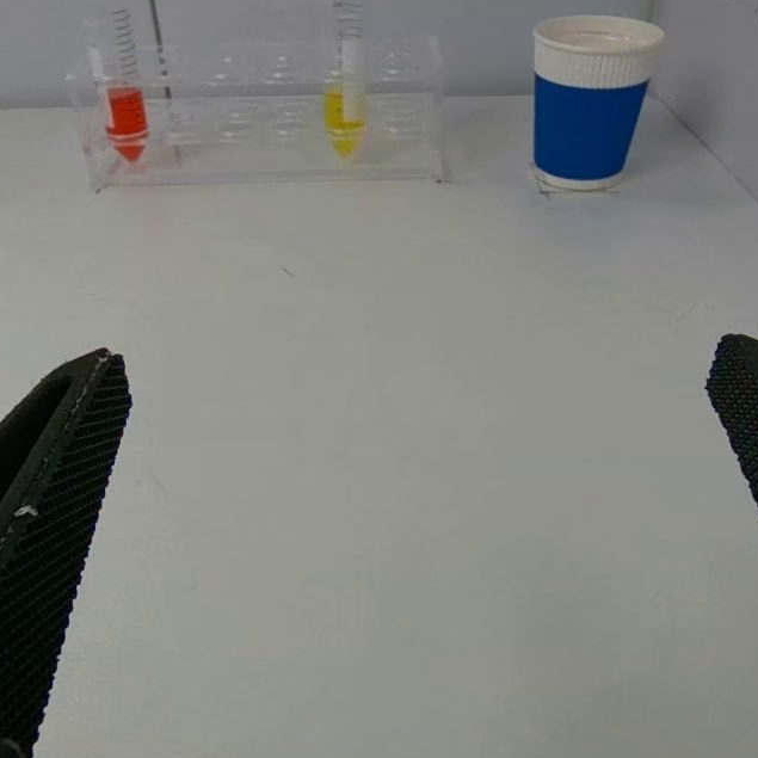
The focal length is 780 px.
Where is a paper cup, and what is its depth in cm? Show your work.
Pixel: (595, 50)
Endpoints: (599, 16), (599, 188)
Span in the image = 188 - 16 = 172 px
True span ~ 10.7 cm
Depth = focal length * true span / span in the image = 780 * 10.7 / 172 = 48.5 cm
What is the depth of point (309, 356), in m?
0.369
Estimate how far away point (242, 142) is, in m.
0.534
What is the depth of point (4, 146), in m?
0.587
